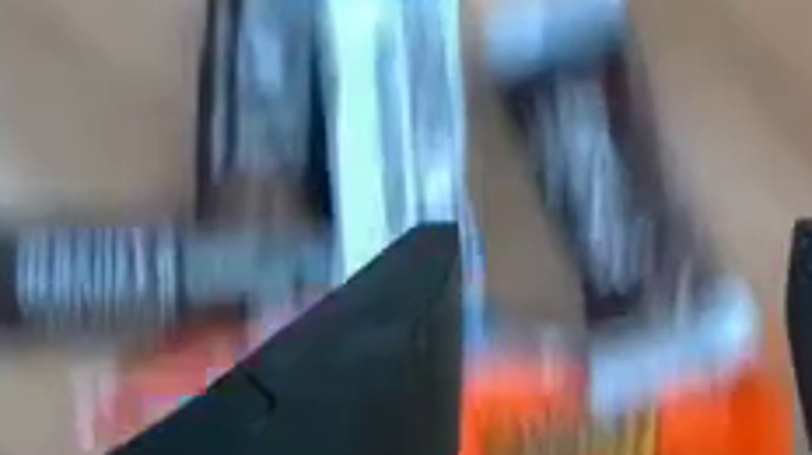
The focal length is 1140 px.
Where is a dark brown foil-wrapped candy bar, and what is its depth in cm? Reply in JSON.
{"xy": [43, 278], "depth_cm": 23.2}
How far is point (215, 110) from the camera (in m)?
0.222
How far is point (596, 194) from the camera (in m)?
0.210
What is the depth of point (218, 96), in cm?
22.2
